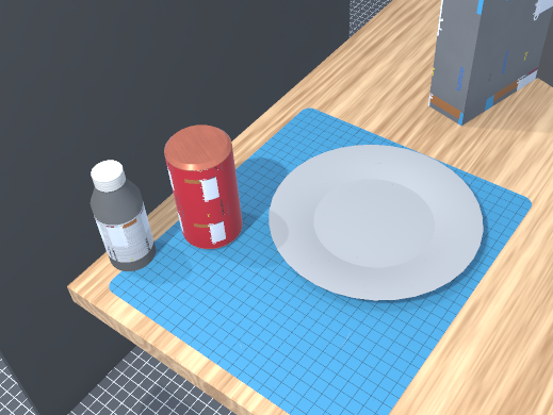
Which one is less deep in the scene, the bottle located at (120, 217) or the box located at (493, 20)? Tell me briefly.
Answer:
Closer: the bottle
How far does the camera sit from the can located at (205, 185)? Give it in inches. Round it. Tell me briefly.
Answer:
That's 26 inches.
The surface at (157, 78) or the plate located at (375, 222), farther from camera? Tell me briefly.
Answer:
The surface at (157, 78) is more distant.
Find the distance between the bottle located at (120, 217) and the box located at (493, 20). Give it in inches. Round it. Tell me briefly.
Answer:
My estimate is 18 inches.
